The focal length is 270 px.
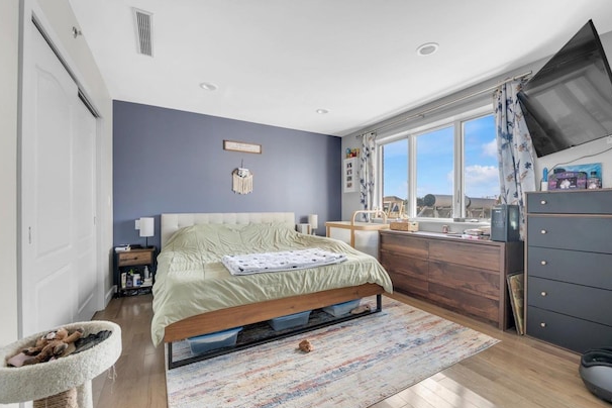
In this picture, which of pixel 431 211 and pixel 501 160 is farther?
pixel 431 211

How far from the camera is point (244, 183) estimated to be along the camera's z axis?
4.39 meters

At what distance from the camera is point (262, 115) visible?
4.11 metres

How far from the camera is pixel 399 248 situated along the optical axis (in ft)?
11.6

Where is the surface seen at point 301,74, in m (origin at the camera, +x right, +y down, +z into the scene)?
(-0.04, -1.37, 2.83)

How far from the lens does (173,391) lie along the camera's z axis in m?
1.67

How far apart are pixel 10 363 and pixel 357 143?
15.7ft

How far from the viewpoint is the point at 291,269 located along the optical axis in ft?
7.73

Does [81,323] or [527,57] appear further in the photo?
[527,57]

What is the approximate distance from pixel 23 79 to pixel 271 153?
137 inches

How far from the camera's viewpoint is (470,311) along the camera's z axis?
8.86 ft

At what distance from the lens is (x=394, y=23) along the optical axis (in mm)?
2041

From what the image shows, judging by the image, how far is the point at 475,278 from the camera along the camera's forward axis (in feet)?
8.70

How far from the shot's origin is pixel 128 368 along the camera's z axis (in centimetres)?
192

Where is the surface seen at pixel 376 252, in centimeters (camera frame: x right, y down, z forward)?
(102, 71, 382)

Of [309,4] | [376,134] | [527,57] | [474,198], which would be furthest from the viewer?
[376,134]

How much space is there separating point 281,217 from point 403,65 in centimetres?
289

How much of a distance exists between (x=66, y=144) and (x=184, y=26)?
4.10ft

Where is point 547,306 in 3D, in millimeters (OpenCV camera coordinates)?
(2016, 854, 2176)

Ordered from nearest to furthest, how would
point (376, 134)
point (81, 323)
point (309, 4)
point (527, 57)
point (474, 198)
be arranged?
point (81, 323) → point (309, 4) → point (527, 57) → point (474, 198) → point (376, 134)

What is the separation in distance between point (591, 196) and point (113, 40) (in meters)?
4.01

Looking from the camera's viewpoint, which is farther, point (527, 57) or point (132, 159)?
point (132, 159)

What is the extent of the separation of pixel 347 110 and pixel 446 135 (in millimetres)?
1395
